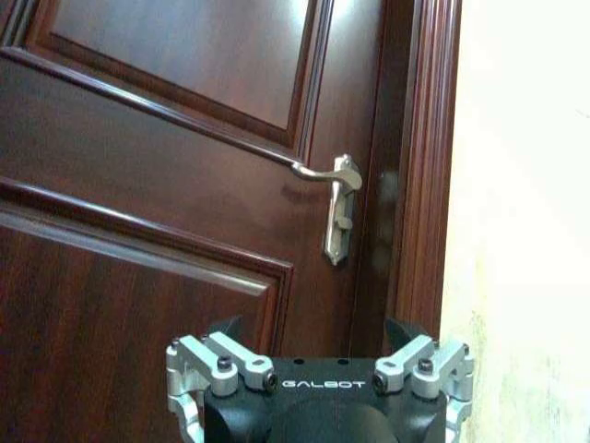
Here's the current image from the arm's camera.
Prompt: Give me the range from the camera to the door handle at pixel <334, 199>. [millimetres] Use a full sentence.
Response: The door handle at pixel <334, 199> is at a depth of 514 mm.

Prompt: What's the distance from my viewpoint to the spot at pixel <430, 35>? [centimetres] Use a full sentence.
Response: Relative to the camera, the spot at pixel <430, 35> sits at a depth of 49 cm.

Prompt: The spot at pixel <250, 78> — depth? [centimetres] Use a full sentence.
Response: The distance from the camera to the spot at pixel <250, 78> is 50 cm.

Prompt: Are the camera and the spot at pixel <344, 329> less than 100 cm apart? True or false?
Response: True

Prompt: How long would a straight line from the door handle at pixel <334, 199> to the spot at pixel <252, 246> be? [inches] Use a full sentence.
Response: In the real scene, the door handle at pixel <334, 199> and the spot at pixel <252, 246> are separated by 6 in, point to point.

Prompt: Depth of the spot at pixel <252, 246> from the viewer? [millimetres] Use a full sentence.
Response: The distance between the lens and the spot at pixel <252, 246> is 472 mm.

